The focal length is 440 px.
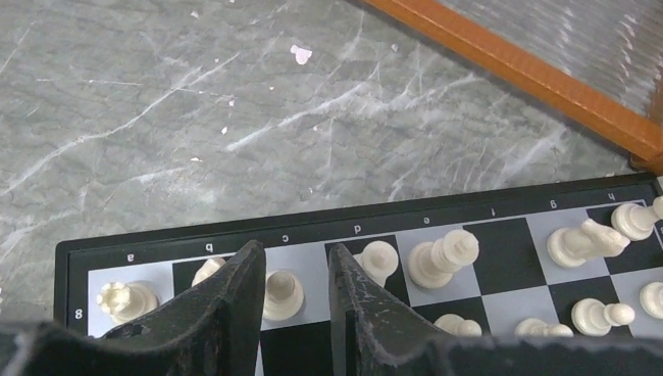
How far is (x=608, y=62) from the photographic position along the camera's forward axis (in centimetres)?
26.5

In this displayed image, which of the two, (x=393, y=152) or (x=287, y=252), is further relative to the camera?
(x=393, y=152)

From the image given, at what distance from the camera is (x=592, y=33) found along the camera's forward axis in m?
0.273

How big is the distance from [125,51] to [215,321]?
195mm

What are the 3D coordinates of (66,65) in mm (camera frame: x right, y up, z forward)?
(-136, 62, 221)

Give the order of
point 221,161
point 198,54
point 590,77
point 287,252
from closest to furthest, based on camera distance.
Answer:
point 287,252 < point 221,161 < point 198,54 < point 590,77

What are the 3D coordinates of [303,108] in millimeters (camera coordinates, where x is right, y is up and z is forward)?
(-15, 41, 230)

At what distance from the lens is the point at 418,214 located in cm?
19.9

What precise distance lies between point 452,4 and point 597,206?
0.467ft

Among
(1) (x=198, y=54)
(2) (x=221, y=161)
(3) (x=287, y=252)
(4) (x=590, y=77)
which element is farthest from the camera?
(4) (x=590, y=77)

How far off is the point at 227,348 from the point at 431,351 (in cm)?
6.1

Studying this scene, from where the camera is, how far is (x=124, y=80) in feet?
0.730

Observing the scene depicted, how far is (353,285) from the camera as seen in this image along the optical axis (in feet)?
0.345

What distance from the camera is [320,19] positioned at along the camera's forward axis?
0.831ft

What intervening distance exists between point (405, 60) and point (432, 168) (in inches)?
2.60

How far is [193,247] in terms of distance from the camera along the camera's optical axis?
0.589 ft

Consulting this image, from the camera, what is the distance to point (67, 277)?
0.551 ft

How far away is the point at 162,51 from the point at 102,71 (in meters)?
0.032

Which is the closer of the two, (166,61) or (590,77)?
(166,61)

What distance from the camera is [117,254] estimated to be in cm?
17.4

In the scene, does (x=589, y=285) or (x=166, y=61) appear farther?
(x=166, y=61)

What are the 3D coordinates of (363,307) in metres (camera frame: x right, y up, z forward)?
(0.007, -0.025, 0.092)

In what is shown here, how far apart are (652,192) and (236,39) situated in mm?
227
